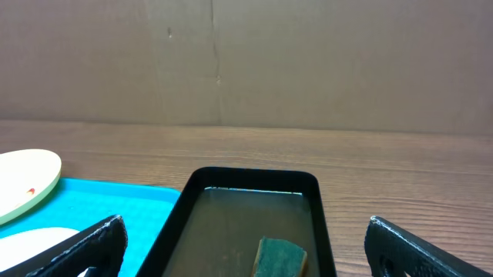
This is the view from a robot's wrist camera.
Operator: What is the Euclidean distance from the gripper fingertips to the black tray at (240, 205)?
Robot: Roughly 280 millimetres.
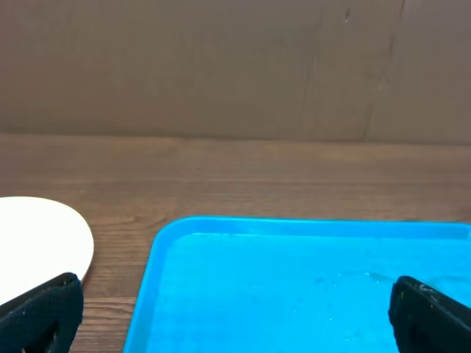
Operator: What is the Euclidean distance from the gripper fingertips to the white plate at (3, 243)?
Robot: Roughly 336 millimetres.
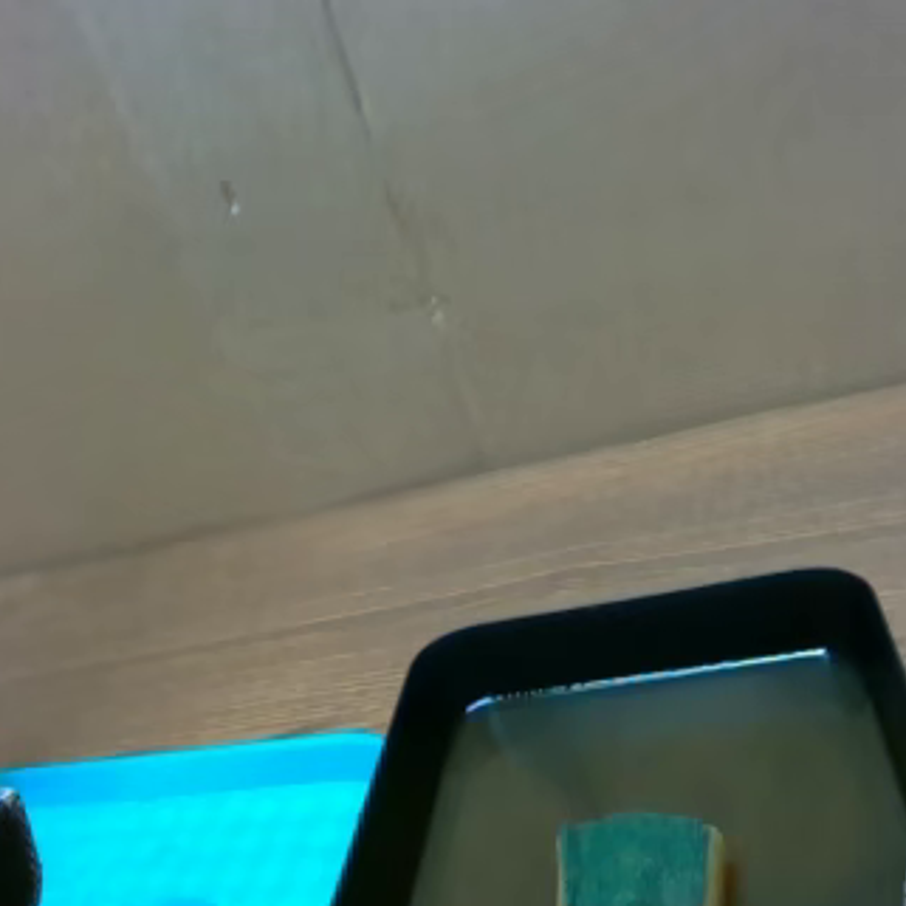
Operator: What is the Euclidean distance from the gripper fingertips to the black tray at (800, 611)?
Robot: Roughly 300 millimetres.
